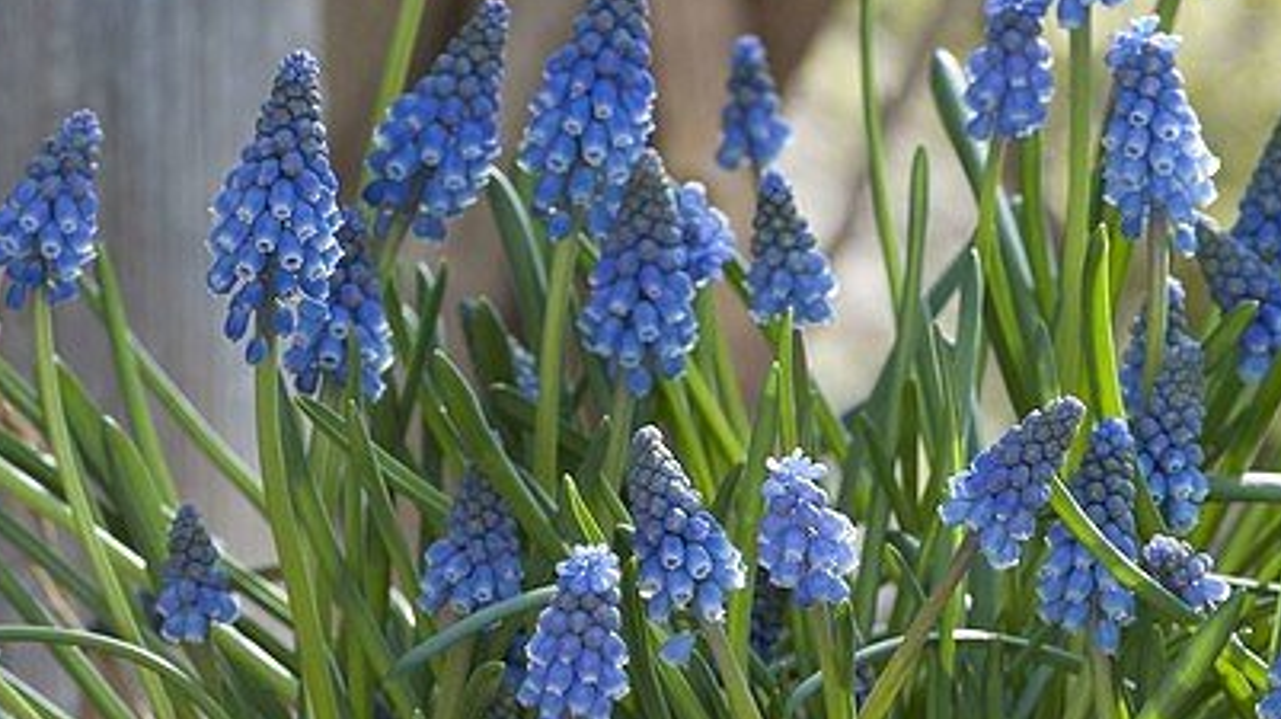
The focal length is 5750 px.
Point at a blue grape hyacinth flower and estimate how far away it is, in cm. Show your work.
Position in the image: (276, 222)
Edges: (263, 365), (298, 52)
Size in pixels = sqrt((298 - 263)**2 + (365 - 52)**2) = 315 px
Physical size ~ 4.2 cm
Distance from the camera = focal length * physical size / size in pixels = 5750 * 4.2 / 315 = 76.7 cm
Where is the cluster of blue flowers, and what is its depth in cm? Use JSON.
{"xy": [592, 100], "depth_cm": 79.2}
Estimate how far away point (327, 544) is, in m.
0.825
